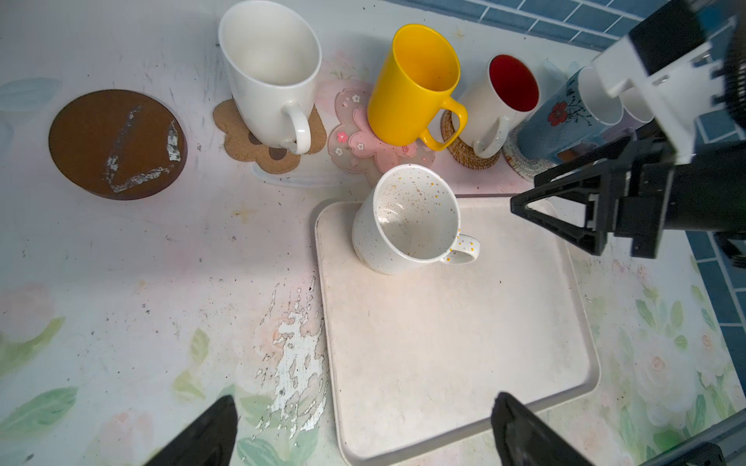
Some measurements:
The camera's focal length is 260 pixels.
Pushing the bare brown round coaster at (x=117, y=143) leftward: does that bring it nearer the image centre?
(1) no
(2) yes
(1)
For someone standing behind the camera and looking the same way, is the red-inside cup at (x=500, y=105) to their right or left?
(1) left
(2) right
(2)
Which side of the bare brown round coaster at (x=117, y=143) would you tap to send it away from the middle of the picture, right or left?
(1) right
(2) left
(1)
